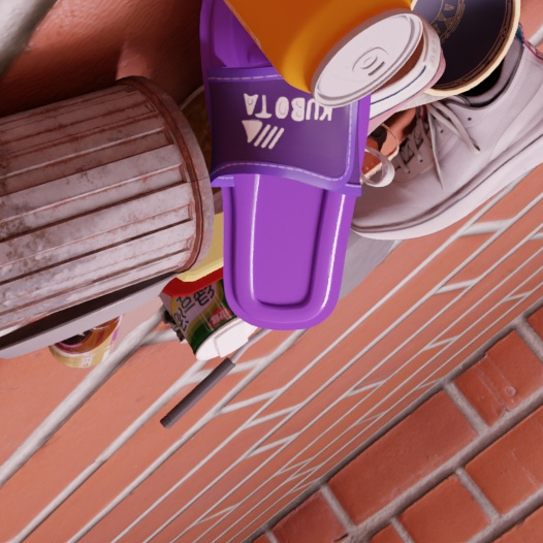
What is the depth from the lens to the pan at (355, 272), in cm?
104.6
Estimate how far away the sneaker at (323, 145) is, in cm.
68.9
